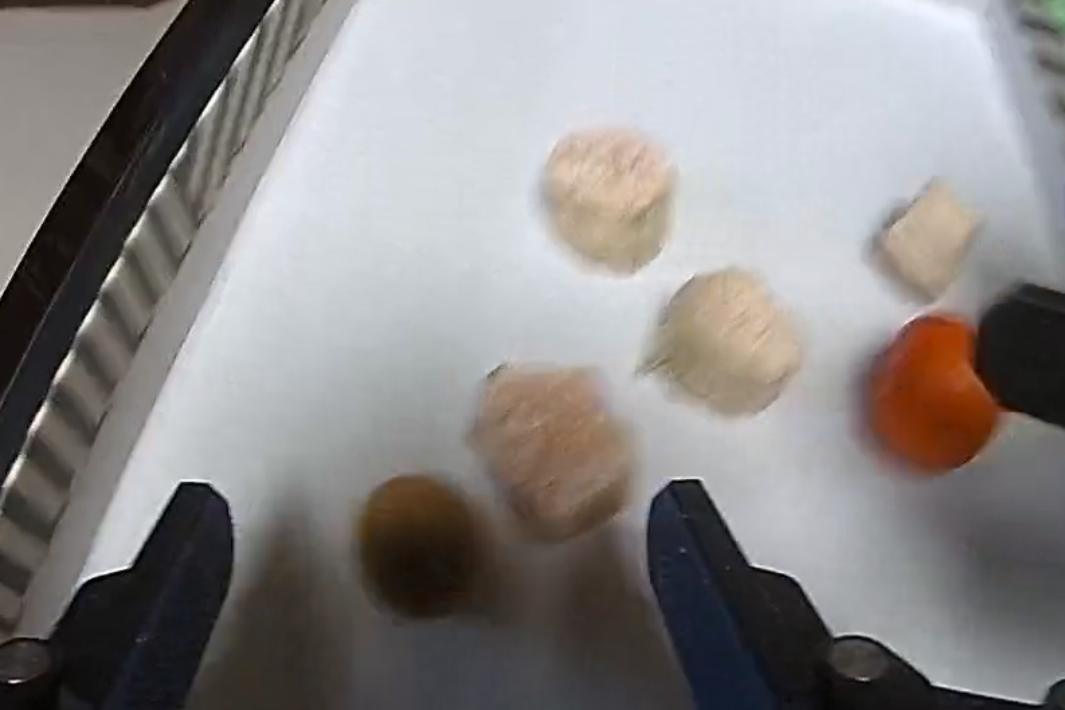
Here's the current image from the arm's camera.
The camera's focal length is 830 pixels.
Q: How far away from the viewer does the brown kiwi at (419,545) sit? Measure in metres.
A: approx. 0.130 m
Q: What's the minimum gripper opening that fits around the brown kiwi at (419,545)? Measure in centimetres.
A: approx. 2.1 cm
